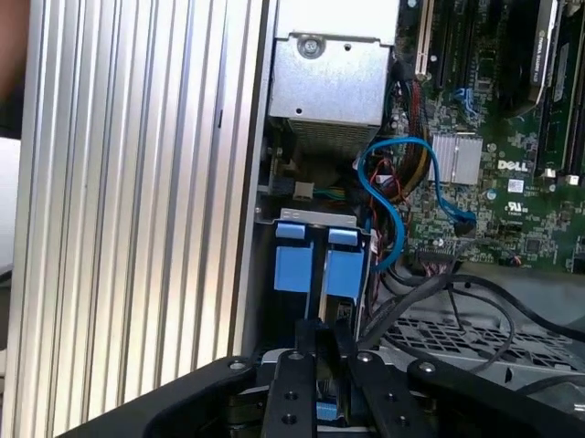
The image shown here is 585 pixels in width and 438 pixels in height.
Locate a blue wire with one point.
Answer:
(393, 210)

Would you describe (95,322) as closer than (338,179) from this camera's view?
No

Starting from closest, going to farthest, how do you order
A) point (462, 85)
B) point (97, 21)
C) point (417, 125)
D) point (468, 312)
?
point (417, 125) < point (462, 85) < point (468, 312) < point (97, 21)

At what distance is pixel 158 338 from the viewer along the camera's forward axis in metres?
0.376

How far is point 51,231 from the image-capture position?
38.1cm

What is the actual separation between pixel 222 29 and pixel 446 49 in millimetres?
218

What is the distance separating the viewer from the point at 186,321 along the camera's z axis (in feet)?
1.225

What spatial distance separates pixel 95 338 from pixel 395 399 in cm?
38.2

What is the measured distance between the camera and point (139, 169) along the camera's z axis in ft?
1.220

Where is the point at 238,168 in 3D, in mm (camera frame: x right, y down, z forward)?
(-54, -57, 368)

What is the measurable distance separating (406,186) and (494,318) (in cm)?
17.4

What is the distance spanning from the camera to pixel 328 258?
210mm

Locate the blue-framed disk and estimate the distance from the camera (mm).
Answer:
[343, 275], 209 mm

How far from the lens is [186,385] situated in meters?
0.090

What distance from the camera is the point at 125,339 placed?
381 mm

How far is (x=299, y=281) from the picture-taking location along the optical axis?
0.694 ft

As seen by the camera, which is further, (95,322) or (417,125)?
(95,322)

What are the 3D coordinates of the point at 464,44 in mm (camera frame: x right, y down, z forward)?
(157, -164, 326)

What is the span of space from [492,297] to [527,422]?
310mm
